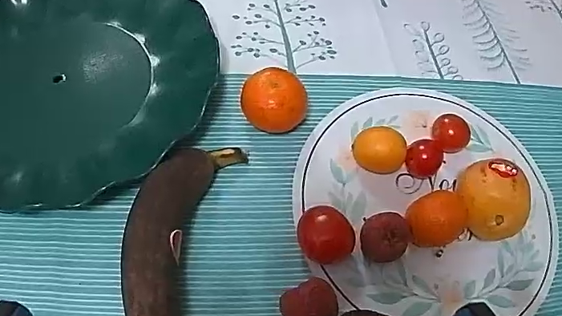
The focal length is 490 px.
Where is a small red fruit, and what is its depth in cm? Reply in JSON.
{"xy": [308, 304], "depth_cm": 25.7}
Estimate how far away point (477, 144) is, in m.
0.346
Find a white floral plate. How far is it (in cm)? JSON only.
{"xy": [520, 282], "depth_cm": 28.8}
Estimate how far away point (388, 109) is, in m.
0.360
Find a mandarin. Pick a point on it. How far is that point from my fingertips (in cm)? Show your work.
Where the fingertips would meet: at (235, 296), depth ≈ 13.1 cm
Mandarin: at (273, 99), depth ≈ 32.0 cm
Ahead = object depth − fingertip depth = 32.0 − 13.1 = 18.9 cm
Right of the fingertips ≈ 2.5 cm
Down from the fingertips ≈ -7.9 cm
Distance = √(ahead² + right² + down²) = √(18.9² + 2.5² + (-7.9)²) = 20.6 cm
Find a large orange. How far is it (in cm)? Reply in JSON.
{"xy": [496, 200], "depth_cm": 27.1}
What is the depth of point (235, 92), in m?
0.364
